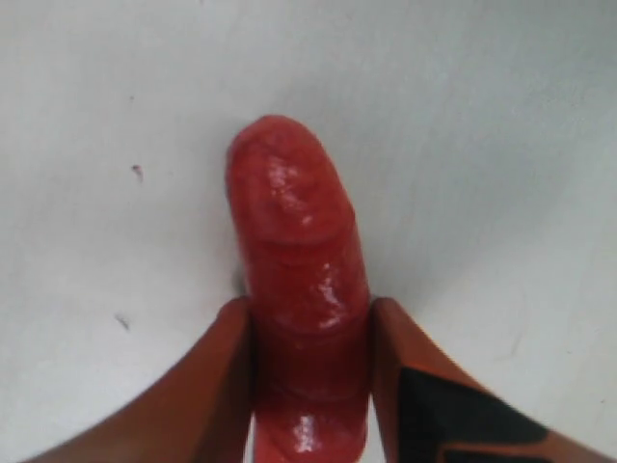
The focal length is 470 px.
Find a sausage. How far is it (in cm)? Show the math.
Location: (294, 222)
Opposite edges: (249, 295), (367, 283)
Size in pixels = sqrt((367 - 249)^2 + (295 - 283)^2) = 119 px
Real size: about 2.7 cm
Distance from the camera = focal length * real size / size in pixels = 470 * 2.7 / 119 = 10.7 cm
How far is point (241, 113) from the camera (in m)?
0.113
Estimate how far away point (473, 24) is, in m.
0.116
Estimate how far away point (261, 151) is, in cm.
10.1
